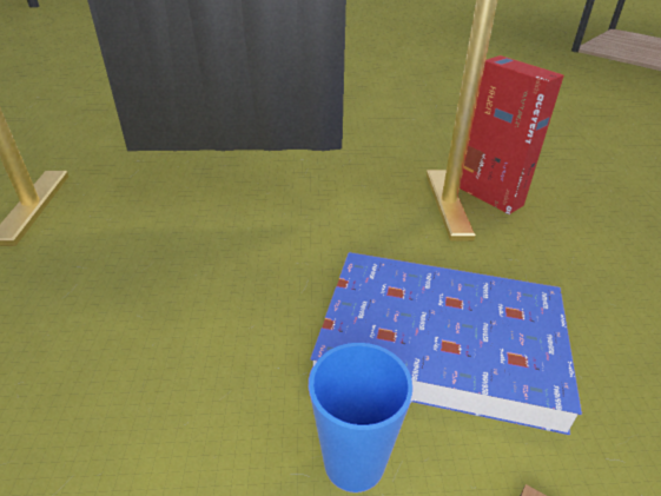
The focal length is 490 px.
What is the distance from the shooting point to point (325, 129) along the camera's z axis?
56.5cm

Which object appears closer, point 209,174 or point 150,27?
point 150,27

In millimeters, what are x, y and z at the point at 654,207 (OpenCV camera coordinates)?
(450, -55, 664)

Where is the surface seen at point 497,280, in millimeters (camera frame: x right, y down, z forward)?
(173, 34, 499)

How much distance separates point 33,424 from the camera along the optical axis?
403mm

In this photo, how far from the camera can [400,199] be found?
0.673 metres

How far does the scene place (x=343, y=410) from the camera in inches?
14.68

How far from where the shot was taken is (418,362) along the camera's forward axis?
41.6 cm

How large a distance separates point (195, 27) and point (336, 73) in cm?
15.0

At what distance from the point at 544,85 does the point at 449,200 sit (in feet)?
0.585

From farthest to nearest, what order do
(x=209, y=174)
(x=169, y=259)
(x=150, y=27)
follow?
(x=209, y=174) > (x=169, y=259) > (x=150, y=27)

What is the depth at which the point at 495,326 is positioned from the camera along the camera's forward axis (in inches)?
17.66

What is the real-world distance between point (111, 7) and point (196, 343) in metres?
0.337

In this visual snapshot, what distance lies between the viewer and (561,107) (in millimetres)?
939

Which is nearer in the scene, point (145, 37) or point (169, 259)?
point (145, 37)

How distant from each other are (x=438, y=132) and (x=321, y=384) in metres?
0.618

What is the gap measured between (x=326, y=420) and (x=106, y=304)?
0.315 m

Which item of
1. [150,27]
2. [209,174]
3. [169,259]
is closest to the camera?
[150,27]

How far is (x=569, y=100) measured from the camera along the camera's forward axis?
0.968m

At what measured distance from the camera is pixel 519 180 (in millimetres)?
613

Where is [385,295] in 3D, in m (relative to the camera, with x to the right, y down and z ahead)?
(0.055, 0.047, 0.481)

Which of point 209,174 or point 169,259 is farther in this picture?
point 209,174

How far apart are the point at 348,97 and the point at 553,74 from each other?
1.564ft
